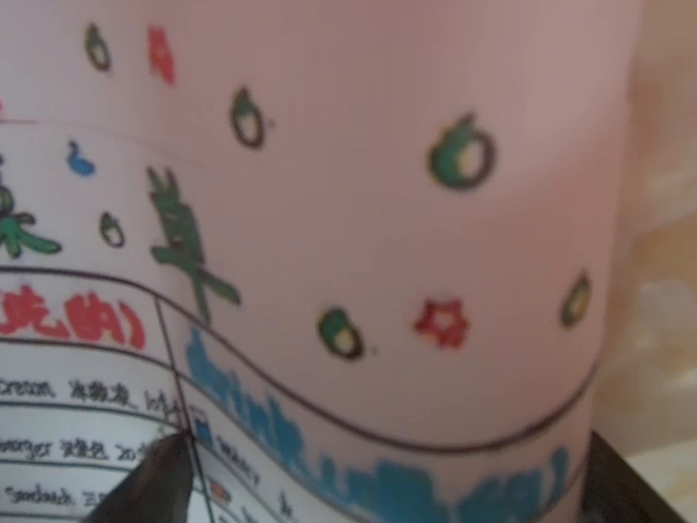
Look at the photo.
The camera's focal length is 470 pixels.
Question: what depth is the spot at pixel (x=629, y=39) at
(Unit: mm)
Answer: 63 mm.

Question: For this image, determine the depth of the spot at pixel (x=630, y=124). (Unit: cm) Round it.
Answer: 7 cm.

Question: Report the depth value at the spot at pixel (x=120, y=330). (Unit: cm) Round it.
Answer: 10 cm.

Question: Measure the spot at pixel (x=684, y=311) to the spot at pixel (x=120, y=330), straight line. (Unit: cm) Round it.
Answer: 11 cm.

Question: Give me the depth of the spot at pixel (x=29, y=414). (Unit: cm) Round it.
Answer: 11 cm.

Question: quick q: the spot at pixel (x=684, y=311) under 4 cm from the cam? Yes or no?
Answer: No.

